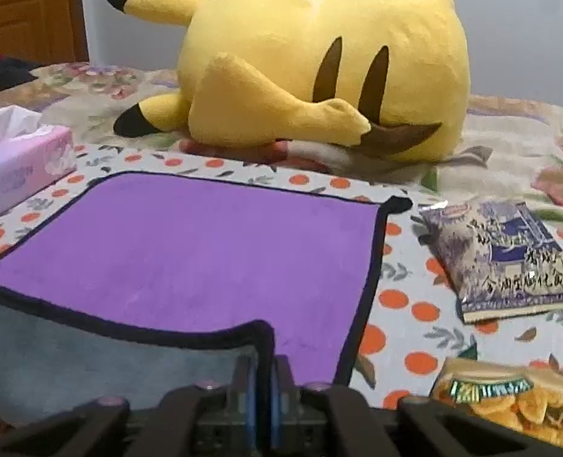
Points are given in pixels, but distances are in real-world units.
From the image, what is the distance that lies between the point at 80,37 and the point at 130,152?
1618 mm

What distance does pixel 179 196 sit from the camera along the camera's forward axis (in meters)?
0.43

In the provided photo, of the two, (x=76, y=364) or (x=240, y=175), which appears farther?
(x=240, y=175)

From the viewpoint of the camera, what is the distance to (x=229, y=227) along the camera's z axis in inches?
14.85

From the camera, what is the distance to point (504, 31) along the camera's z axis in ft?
4.28

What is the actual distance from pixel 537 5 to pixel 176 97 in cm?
129.2

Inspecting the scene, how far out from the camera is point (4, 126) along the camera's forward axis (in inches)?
16.44

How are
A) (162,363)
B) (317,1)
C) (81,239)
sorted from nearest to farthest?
(162,363) < (81,239) < (317,1)

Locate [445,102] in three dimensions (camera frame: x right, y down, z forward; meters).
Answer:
(0.190, -0.148, 0.487)

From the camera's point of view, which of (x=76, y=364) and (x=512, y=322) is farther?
(x=512, y=322)

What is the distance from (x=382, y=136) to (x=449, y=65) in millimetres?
117

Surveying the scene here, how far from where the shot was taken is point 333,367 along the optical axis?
0.25m

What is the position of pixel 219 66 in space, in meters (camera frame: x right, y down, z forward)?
(-0.065, -0.175, 0.460)

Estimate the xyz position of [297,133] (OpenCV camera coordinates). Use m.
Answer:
(0.019, -0.107, 0.502)

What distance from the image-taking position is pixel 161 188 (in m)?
0.44

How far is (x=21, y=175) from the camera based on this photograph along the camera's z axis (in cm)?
41.8

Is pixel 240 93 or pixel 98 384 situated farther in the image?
pixel 240 93

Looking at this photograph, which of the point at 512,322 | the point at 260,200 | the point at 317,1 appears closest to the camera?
the point at 512,322

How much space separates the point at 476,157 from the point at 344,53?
22.7 centimetres

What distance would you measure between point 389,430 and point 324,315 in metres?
0.20

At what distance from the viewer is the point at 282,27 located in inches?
20.46

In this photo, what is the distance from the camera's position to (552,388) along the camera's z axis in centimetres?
18.2

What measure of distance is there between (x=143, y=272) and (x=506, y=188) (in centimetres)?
42.4
